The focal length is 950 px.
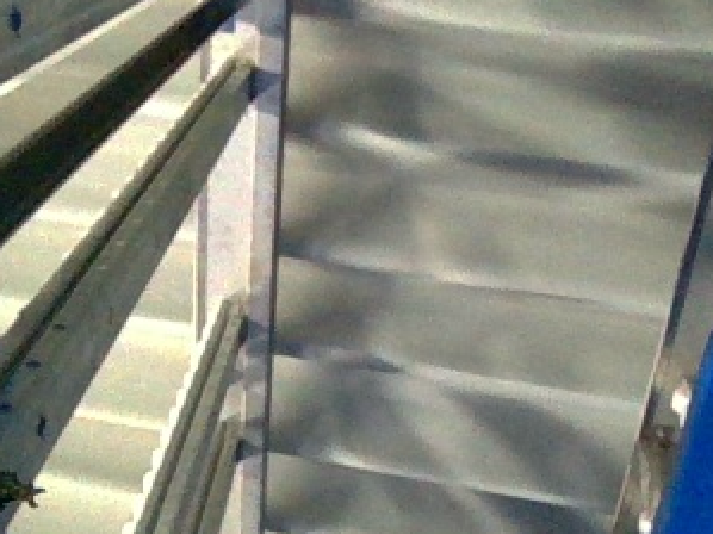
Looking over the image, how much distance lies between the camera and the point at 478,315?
0.982 meters

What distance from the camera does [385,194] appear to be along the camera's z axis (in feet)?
3.109

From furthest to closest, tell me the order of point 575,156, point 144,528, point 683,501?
1. point 575,156
2. point 144,528
3. point 683,501

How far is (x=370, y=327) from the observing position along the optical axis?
39.67 inches

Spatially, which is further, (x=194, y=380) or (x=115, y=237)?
(x=194, y=380)

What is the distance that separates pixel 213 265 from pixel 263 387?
0.141 metres

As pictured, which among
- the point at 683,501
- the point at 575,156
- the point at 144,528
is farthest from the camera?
the point at 575,156

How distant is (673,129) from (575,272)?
6.44 inches

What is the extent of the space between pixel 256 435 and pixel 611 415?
1.232 feet

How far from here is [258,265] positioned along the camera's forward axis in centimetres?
93.3

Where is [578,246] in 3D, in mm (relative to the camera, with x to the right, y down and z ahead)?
(215, -19, 936)

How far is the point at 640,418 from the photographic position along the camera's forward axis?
0.992 meters

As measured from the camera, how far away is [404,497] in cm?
108.6

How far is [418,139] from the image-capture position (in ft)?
3.024

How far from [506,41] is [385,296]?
0.283 metres

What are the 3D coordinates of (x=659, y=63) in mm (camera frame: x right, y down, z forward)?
(266, -179, 857)

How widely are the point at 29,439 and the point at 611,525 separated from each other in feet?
2.710

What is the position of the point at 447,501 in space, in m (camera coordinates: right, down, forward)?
(0.103, 0.268, 1.079)

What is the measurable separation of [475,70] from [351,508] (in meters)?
0.524

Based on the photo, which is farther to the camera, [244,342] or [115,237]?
[244,342]

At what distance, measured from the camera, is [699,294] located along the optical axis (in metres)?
0.884

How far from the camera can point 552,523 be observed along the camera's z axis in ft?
3.491
